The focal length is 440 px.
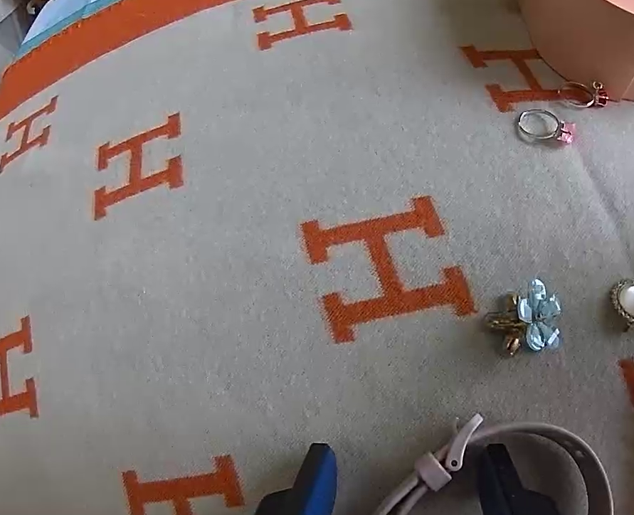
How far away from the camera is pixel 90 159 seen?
192 mm

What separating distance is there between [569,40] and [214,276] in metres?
0.167

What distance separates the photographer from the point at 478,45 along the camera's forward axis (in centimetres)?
17.6

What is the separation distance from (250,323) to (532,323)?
3.43 inches

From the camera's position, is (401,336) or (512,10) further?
(512,10)

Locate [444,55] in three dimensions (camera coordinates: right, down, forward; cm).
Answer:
(5.1, -9.3, 17.5)

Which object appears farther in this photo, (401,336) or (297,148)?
(297,148)

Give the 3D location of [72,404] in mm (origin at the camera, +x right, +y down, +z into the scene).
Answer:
(-98, 50, 144)

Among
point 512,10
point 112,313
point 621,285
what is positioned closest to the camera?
point 621,285

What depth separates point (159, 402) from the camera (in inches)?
5.39

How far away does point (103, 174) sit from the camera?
185 mm

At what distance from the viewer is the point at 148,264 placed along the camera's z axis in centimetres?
15.9

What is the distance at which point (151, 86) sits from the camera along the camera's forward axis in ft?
0.668

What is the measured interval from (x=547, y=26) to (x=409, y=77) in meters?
0.065

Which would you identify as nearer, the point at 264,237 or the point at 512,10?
the point at 264,237

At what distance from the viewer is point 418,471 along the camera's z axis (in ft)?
0.325

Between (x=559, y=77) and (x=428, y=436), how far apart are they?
0.161 metres

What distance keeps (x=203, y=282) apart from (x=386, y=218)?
0.217 ft

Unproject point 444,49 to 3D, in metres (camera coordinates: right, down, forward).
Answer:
(0.052, -0.097, 0.177)

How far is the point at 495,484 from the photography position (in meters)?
0.083

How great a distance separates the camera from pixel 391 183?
15.2cm

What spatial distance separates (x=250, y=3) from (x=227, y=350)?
0.193m

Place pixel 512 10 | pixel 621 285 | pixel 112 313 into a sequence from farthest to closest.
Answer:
pixel 512 10
pixel 112 313
pixel 621 285
